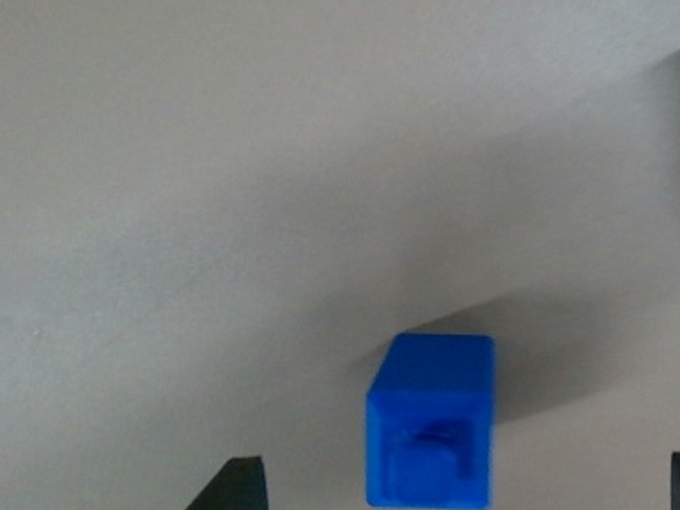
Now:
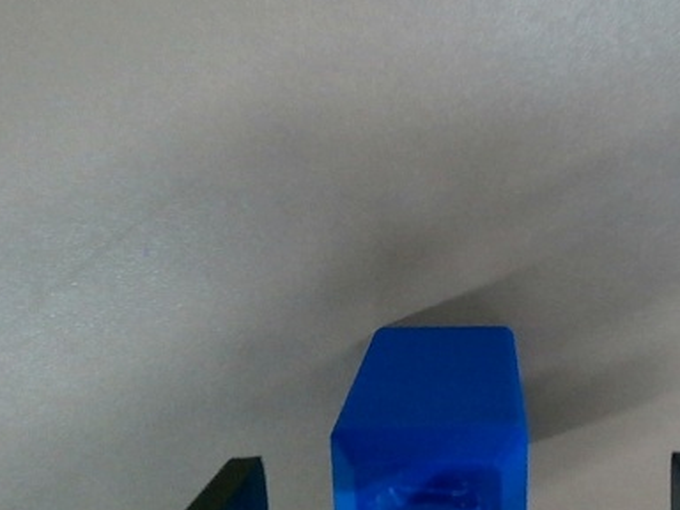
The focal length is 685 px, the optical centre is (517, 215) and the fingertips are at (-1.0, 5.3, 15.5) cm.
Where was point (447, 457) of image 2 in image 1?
[439, 413]
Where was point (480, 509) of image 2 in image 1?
[460, 446]
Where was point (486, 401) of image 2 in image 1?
[469, 380]
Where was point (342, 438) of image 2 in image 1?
[373, 398]
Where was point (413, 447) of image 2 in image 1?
[418, 403]
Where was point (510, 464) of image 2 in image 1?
[480, 419]
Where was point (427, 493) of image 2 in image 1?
[426, 434]
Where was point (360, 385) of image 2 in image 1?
[385, 367]
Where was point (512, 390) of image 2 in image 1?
[489, 374]
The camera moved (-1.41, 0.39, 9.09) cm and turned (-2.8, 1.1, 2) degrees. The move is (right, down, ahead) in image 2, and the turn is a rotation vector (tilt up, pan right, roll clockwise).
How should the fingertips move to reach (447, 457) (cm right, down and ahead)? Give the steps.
Same point in image 1: (439, 413)
Lens distortion: small
With the camera's turn undone = (439, 413) rotated by (2.8, -1.1, -2) degrees = (433, 380)
Disparity in y = 380 - 457 = -77 px
Pixels from centre = 380 - 215 = 165 px
Depth = (focal length · move down - pixels from centre · move ahead) / disparity = (685 · 0.39 - 165 · 9.09) / (-77) = (267.15 - 1499.85) / (-77) = -1232.7 / (-77) = 16.0 cm
Right of the camera = (x - centre x) · depth / focal length = (447 - 517) · 16.0 / 685 = -1.6 cm
Down from the camera = (y - centre y) · depth / focal length = (457 - 215) · 16.0 / 685 = 5.7 cm
From the fingertips = (right, down, depth) - fingertips = (-1.6, 5.7, 16.0) - (-1.0, 5.3, 15.5) = (-0.6, 0.4, 0.5) cm
Between the fingers? yes
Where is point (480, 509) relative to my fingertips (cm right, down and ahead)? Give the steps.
Same point in image 1: (460, 446)
Lens distortion: small
With the camera's turn undone = (460, 446) rotated by (2.8, -1.1, -2) degrees = (455, 412)
Disparity in y = 412 - 509 = -97 px
Pixels from centre = 412 - 215 = 197 px
Depth = (focal length · move down - pixels from centre · move ahead) / disparity = (685 · 0.39 - 197 · 9.09) / (-97) = (267.15 - 1790.73) / (-97) = -1523.58 / (-97) = 15.7 cm
Right of the camera = (x - centre x) · depth / focal length = (480 - 517) · 15.7 / 685 = -0.8 cm
Down from the camera = (y - centre y) · depth / focal length = (509 - 215) · 15.7 / 685 = 6.7 cm
From the fingertips = (right, down, depth) - fingertips = (-0.8, 6.7, 15.7) - (-1.0, 5.3, 15.5) = (0.2, 1.4, 0.2) cm
Between the fingers? maybe
